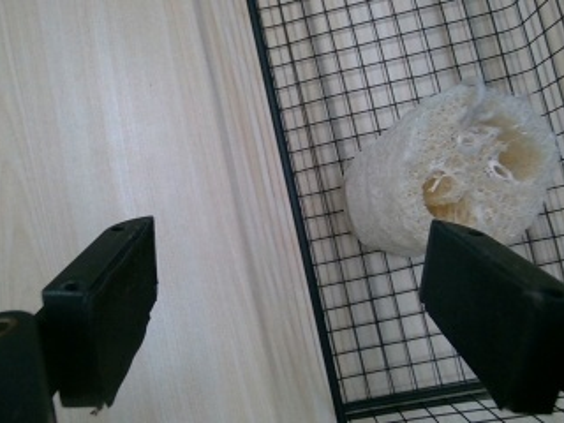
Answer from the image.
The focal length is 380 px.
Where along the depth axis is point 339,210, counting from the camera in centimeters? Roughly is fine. 22 centimetres
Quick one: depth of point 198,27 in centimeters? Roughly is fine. 23 centimetres
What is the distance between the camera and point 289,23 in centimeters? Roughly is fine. 23 centimetres
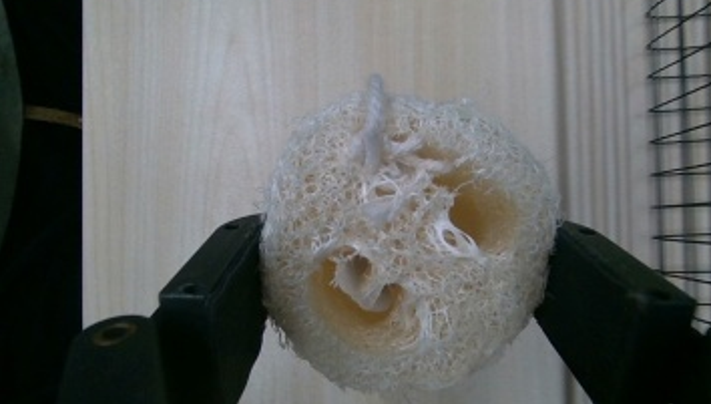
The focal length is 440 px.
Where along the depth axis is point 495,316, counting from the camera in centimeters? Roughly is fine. 7 centimetres
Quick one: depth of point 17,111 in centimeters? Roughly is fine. 29 centimetres
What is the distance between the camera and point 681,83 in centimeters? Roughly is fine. 18 centimetres
